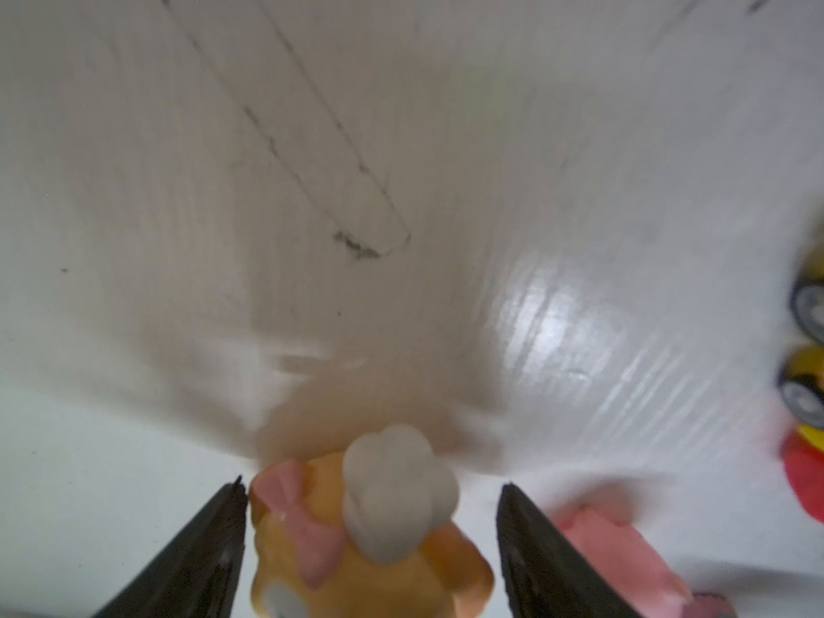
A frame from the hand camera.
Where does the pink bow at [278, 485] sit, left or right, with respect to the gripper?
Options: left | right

left

